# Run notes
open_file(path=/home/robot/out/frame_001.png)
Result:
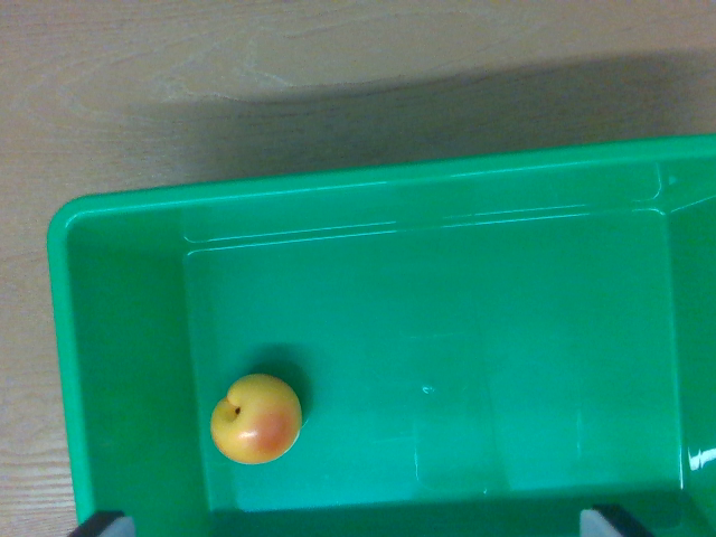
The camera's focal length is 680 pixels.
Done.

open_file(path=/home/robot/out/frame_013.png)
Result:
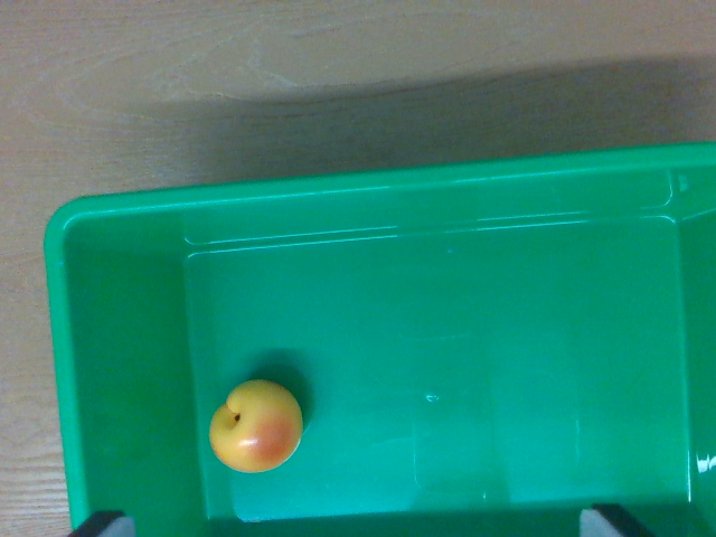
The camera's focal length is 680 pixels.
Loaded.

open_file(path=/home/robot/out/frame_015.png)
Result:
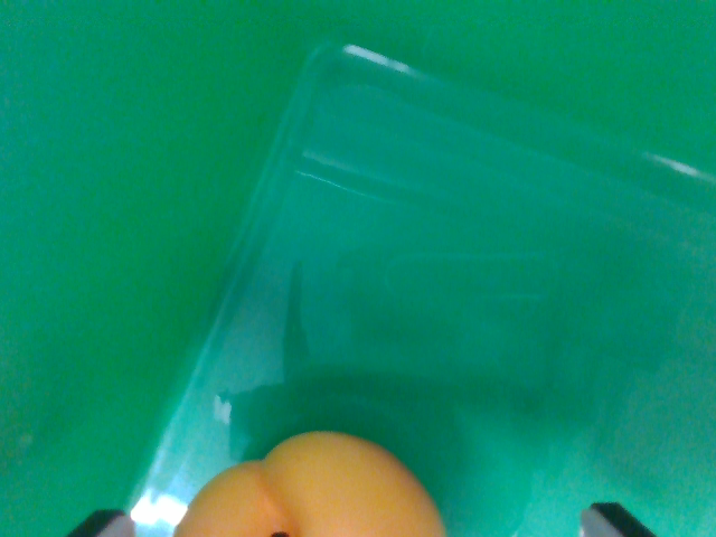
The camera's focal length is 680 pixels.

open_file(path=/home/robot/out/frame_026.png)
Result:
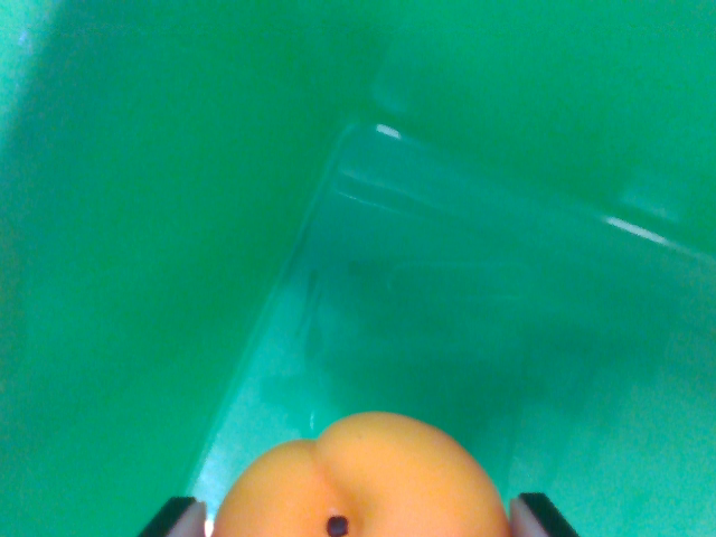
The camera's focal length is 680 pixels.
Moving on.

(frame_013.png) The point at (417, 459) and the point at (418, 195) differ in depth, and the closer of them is the point at (418, 195).
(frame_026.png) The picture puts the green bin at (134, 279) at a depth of 14 cm.
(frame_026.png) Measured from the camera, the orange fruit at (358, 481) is 14 cm away.
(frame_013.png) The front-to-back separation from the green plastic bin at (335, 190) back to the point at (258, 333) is 14 cm.
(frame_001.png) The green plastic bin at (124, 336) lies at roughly 43 cm from the camera.
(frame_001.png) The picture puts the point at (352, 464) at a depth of 50 cm.
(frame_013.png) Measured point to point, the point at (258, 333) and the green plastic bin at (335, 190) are 17 cm apart.
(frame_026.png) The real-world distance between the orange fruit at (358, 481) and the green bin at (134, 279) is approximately 6 cm.
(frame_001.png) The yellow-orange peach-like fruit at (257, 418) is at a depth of 45 cm.
